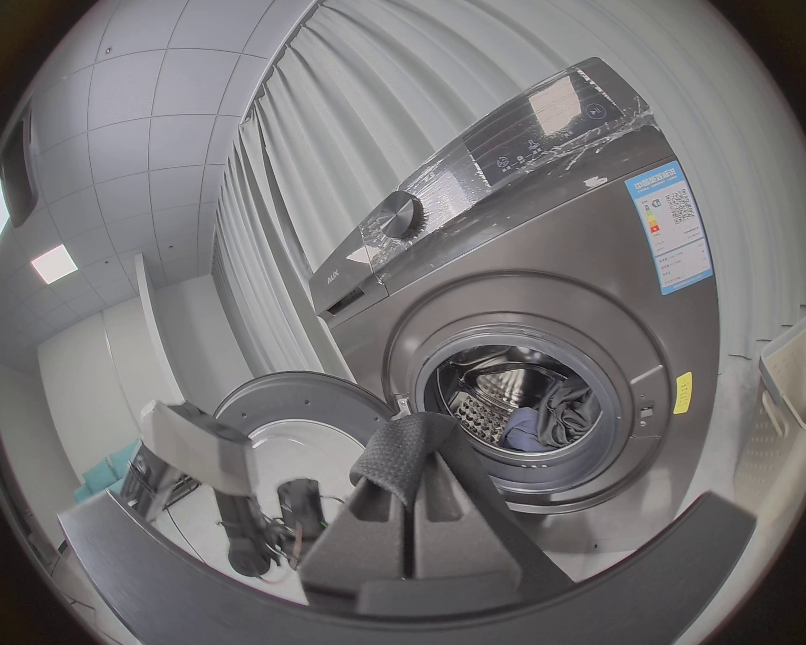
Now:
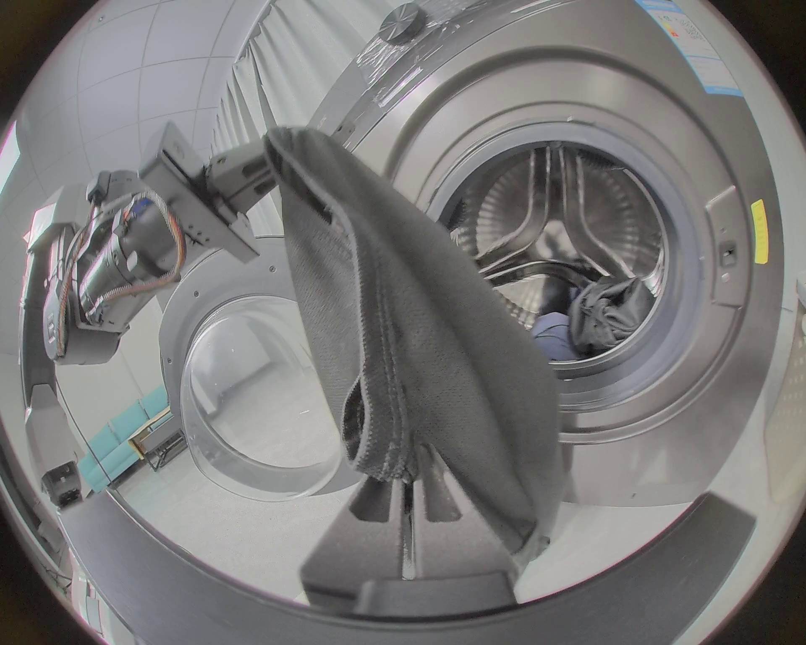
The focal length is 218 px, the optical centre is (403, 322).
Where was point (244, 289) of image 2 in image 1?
[285, 415]
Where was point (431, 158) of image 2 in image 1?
[425, 333]
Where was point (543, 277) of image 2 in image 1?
[522, 370]
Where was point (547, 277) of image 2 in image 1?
[525, 370]
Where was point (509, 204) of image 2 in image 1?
hidden
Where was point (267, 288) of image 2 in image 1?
[304, 415]
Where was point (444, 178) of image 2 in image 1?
[435, 352]
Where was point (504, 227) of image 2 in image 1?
hidden
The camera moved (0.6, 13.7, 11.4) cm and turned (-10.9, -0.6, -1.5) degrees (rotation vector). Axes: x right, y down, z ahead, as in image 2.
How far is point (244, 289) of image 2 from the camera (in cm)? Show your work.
Match in image 1: (285, 415)
Lens distortion: too large to triangulate
Estimated depth: about 25.6 cm
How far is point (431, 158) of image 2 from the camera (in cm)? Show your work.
Match in image 1: (425, 333)
Lens distortion: too large to triangulate
Estimated depth: about 20.4 cm
